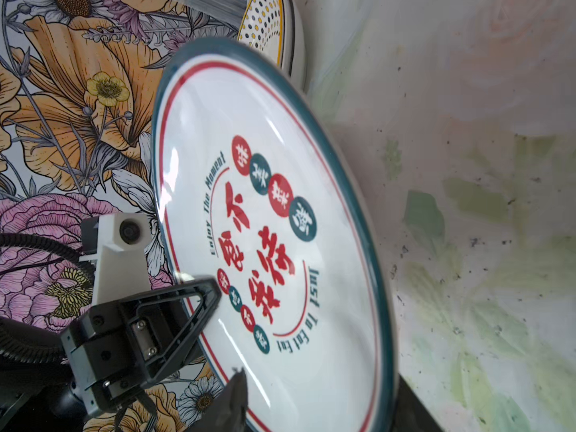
At what distance from the camera does pixel (269, 6) appear? (Unit: metres) Number only.
0.393
Which has the larger distance to the camera, pixel (143, 423) or pixel (391, 195)?
pixel (143, 423)
Where along the depth axis is pixel (344, 176), counting from the camera? (Unit: metres) Number only.
0.067
pixel (307, 143) vs pixel (558, 269), which is further away
pixel (558, 269)
Has pixel (322, 329) got more than 0.2 m of space between it and the camera? Return a boolean.
False
Find the distance between pixel (143, 423) and pixel (391, 195). (Unit: metres) Number only.
0.737
